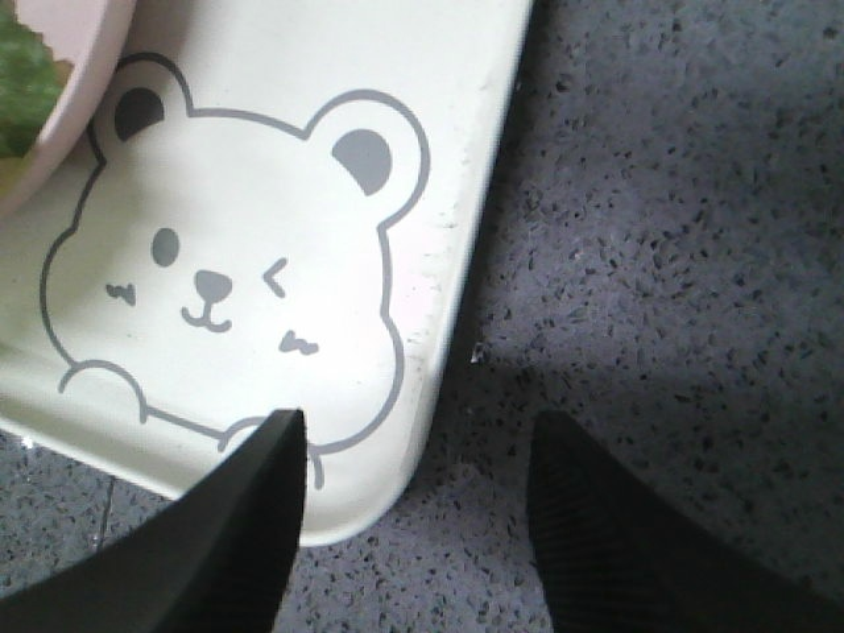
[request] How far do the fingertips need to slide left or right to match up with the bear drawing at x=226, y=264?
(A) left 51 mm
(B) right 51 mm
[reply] A
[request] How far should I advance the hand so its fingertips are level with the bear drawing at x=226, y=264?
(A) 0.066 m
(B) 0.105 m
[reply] A
